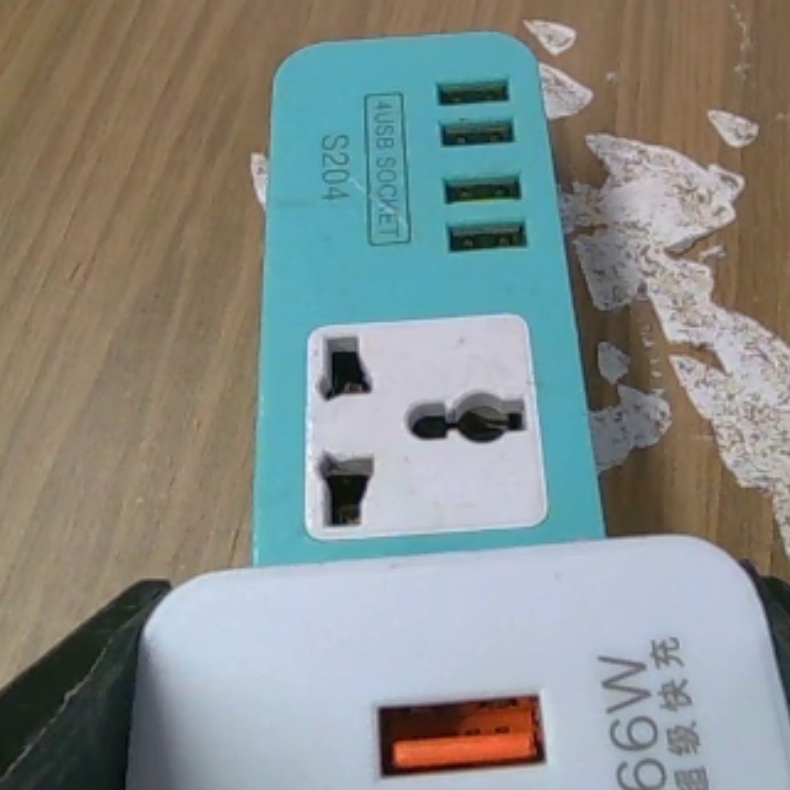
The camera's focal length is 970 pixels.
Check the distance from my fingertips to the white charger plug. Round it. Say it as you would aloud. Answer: Two centimetres.
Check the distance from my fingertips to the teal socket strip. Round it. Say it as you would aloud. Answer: Seven centimetres.
